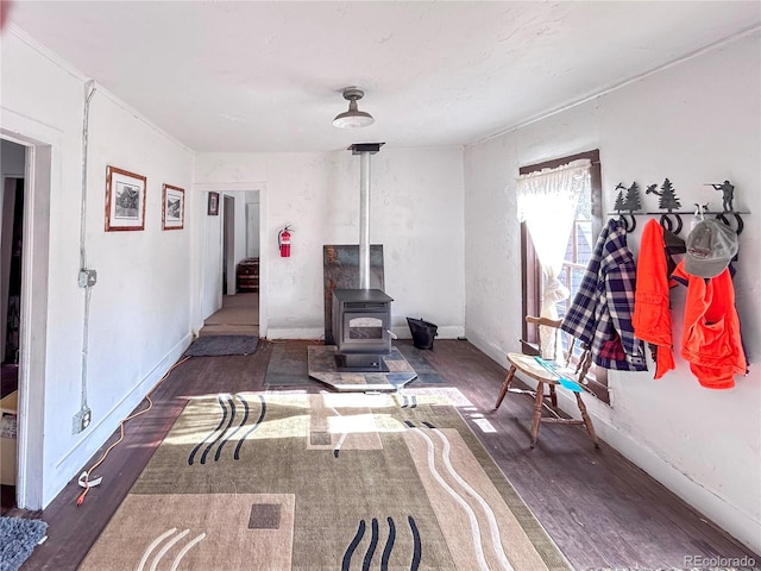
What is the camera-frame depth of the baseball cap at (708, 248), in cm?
180.4
